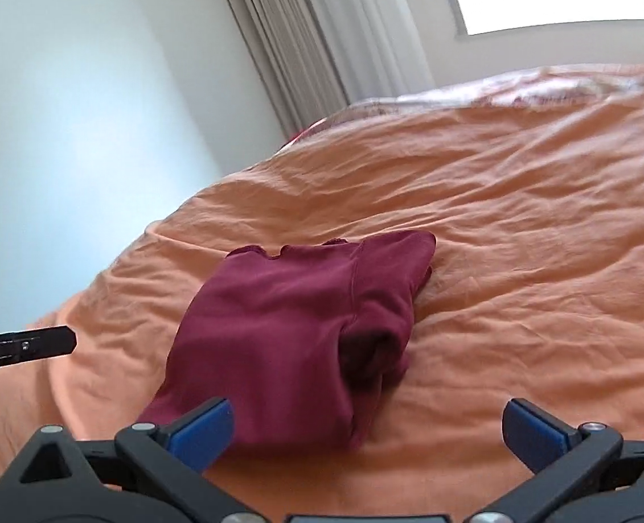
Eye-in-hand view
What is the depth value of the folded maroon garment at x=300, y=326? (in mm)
349 mm
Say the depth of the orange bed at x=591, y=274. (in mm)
303 mm
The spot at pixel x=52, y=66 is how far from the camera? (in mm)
1448 mm
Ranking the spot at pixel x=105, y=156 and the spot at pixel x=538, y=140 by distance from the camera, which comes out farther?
The spot at pixel x=105, y=156
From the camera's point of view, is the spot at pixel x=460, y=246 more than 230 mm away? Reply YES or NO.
YES
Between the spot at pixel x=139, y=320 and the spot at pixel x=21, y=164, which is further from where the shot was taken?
The spot at pixel x=21, y=164
